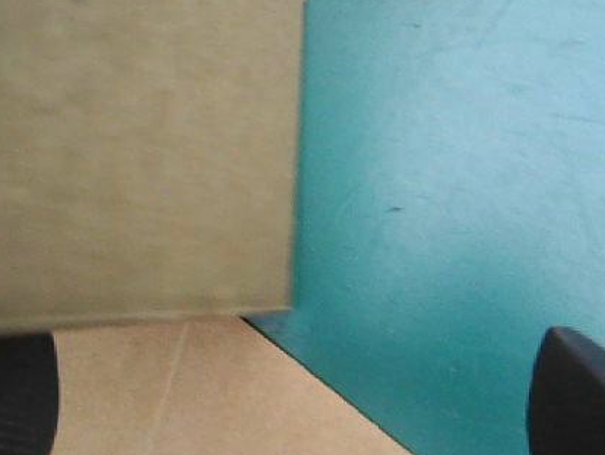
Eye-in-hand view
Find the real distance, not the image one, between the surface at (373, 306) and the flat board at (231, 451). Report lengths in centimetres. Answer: Close to 6.0 cm.
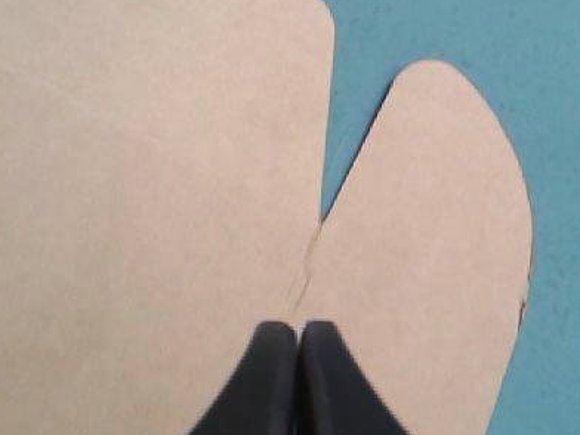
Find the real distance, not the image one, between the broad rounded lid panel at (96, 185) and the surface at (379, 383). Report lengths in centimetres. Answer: Close to 14.3 cm.
